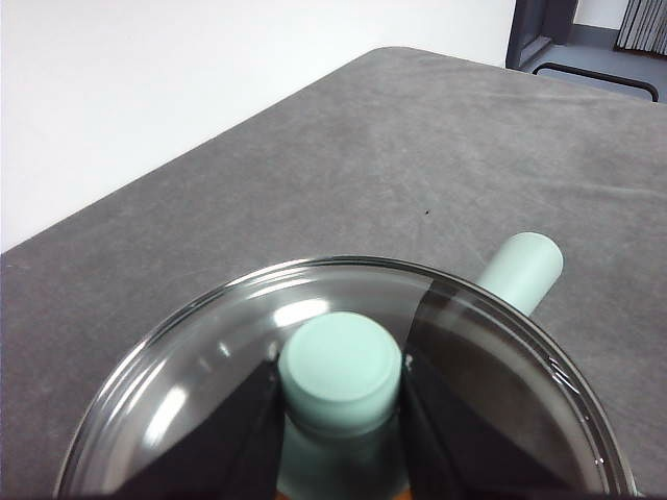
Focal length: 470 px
Input: Need to know how much deeper the point at (461, 114) is than the lid at (210, 386). [centimetres] Round it. Not visible? Then just say 'N/A'.
Output: 44 cm.
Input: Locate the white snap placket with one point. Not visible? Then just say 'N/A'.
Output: N/A
Input: the depth at the point at (302, 94)? [centimetres] Round it.
Output: 66 cm.
